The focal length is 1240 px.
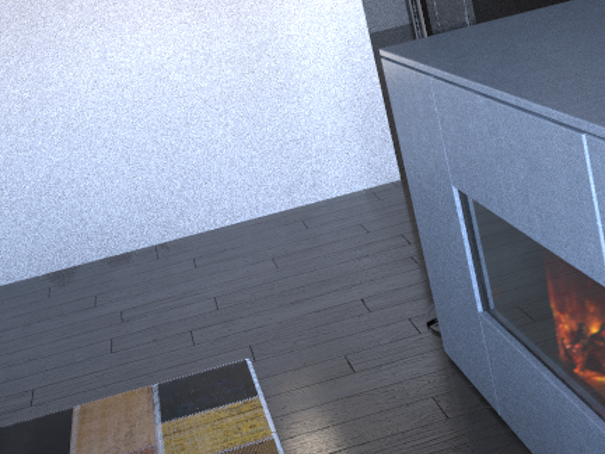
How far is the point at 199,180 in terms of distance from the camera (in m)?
5.27

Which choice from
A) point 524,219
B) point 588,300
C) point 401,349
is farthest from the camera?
point 401,349

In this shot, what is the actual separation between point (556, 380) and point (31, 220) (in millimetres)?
3298

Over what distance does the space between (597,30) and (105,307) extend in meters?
2.47

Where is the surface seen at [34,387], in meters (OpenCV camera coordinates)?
(-0.83, 0.50, 3.86)

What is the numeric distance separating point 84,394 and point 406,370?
1.01m

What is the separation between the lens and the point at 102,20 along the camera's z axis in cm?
507

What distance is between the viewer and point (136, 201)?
5246 mm

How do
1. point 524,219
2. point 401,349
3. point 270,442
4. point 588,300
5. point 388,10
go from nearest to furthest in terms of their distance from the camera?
point 588,300 → point 524,219 → point 270,442 → point 401,349 → point 388,10

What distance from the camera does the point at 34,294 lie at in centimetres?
496

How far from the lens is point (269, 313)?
13.2 ft

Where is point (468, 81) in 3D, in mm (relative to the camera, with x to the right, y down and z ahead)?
(315, -275, 2348)

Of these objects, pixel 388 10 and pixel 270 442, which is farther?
pixel 388 10

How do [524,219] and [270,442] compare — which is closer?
[524,219]

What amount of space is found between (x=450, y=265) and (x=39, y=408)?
1.40 meters

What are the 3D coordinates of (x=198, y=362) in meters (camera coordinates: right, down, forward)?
(-0.31, 0.40, 3.74)

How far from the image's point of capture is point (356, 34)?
524 centimetres

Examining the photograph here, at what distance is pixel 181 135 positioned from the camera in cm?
522

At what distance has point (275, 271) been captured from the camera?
448cm

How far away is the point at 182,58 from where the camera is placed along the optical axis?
5148 mm

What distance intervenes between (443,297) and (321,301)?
93 cm

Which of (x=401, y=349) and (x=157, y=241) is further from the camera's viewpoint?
(x=157, y=241)

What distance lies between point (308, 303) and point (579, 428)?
73.6 inches
